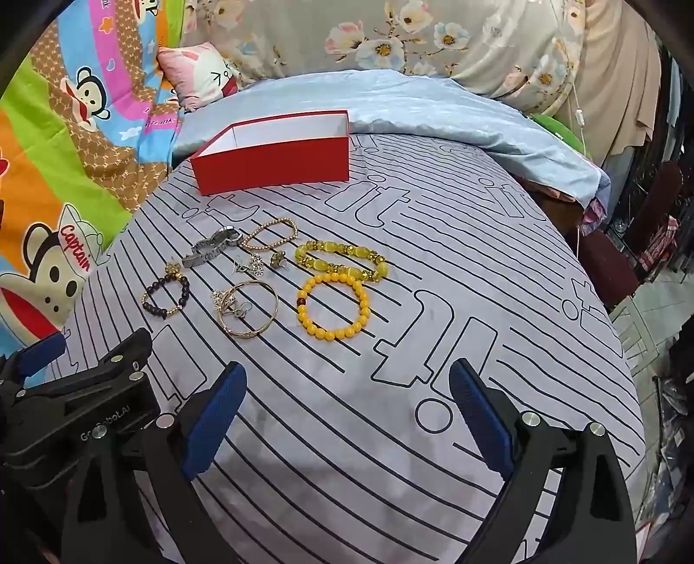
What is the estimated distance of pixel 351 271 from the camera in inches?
9.31

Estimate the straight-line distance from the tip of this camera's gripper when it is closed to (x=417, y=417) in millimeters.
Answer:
72

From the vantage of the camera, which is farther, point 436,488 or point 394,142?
point 394,142

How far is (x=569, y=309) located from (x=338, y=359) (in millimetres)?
237

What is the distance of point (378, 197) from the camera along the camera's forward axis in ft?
1.051

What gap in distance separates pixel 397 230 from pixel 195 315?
219 millimetres

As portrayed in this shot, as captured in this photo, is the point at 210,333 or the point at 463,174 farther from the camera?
the point at 463,174

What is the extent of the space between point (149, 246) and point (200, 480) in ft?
0.946

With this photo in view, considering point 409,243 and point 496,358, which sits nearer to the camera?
point 496,358

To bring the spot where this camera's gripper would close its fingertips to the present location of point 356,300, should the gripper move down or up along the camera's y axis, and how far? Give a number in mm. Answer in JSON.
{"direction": "up", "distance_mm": 29}

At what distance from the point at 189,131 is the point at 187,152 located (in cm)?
11.2

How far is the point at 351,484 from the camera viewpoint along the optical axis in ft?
0.437

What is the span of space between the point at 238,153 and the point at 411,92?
77.8cm

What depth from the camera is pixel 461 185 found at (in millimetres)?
345

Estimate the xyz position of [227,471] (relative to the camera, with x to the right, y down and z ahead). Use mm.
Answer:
(-79, 117, 134)

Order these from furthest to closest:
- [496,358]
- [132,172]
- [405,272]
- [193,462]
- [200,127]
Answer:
1. [200,127]
2. [132,172]
3. [405,272]
4. [496,358]
5. [193,462]

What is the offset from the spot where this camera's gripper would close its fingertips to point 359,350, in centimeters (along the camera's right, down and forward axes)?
(0.7, 0.6, 6.5)

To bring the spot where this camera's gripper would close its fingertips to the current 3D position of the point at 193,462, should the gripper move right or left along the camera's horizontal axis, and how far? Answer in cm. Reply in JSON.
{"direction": "left", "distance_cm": 4.7}

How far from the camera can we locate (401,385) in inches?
6.91

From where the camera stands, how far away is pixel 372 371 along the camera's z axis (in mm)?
183

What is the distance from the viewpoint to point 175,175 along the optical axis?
41.8 cm

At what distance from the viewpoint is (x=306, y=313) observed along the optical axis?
0.710 feet

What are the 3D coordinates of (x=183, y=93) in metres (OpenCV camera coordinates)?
(-0.626, -0.751, 0.661)

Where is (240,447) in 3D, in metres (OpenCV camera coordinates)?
(-0.071, 0.102, 0.146)

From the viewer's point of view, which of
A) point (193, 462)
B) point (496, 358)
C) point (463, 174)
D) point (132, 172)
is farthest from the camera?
point (132, 172)

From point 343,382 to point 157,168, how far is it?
23.44 inches

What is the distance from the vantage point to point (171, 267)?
0.818 ft
